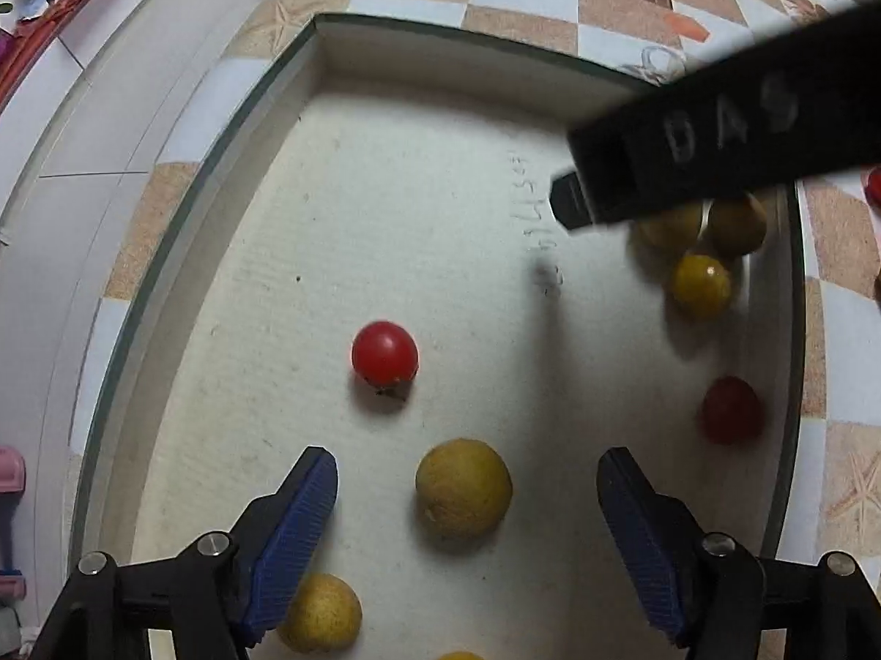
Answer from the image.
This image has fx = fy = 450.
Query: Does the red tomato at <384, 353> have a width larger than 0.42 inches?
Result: yes
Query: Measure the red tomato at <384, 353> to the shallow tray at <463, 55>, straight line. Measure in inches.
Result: The straight-line distance between the red tomato at <384, 353> and the shallow tray at <463, 55> is 4.9 inches.
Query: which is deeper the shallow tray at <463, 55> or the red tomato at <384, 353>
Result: Between the red tomato at <384, 353> and the shallow tray at <463, 55>, the one that lies farther from the camera is the shallow tray.
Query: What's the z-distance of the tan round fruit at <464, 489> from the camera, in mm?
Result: The tan round fruit at <464, 489> has a depth from the camera of 112 millimetres.
